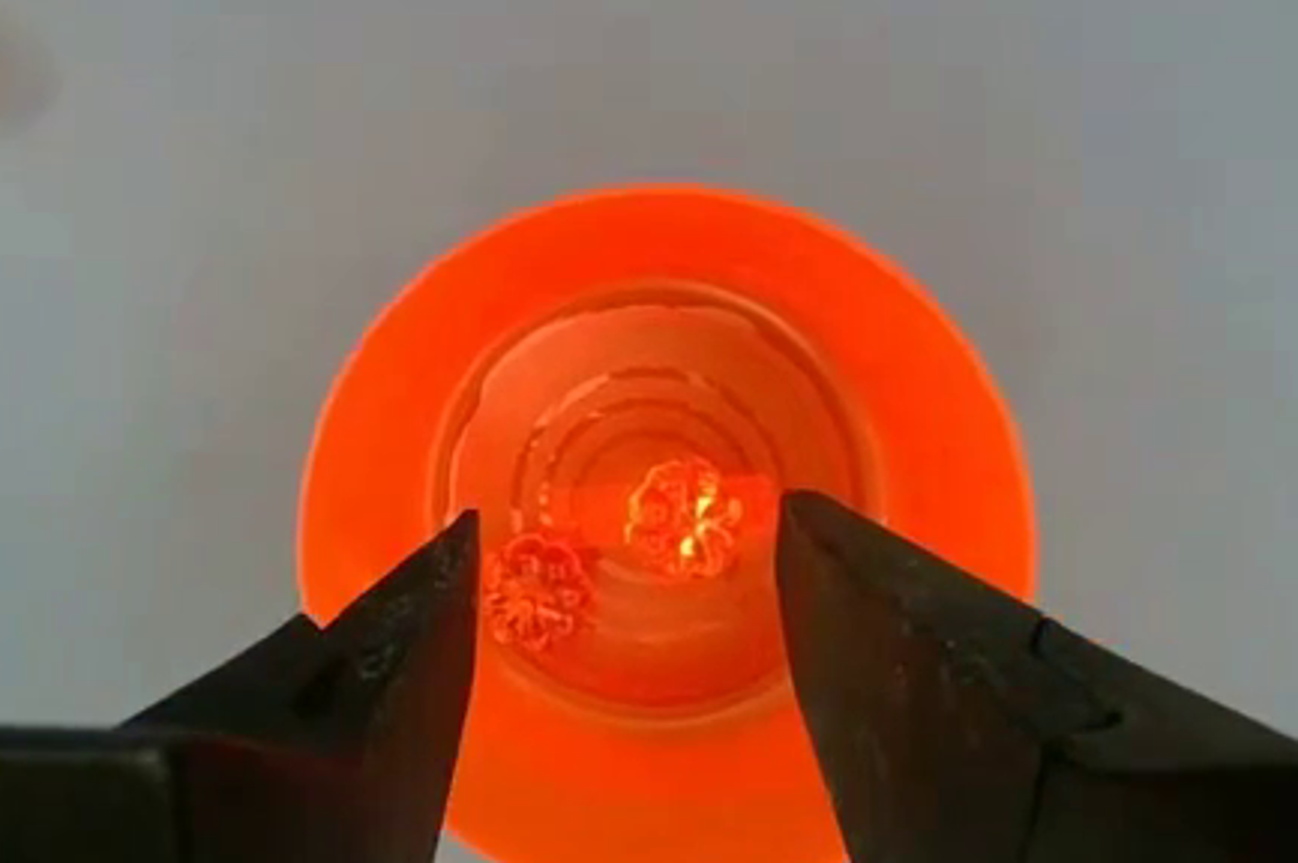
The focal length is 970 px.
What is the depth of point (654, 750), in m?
0.189
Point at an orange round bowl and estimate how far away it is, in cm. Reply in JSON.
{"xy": [657, 328], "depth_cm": 19.2}
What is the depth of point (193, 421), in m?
0.211
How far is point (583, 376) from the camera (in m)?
0.195
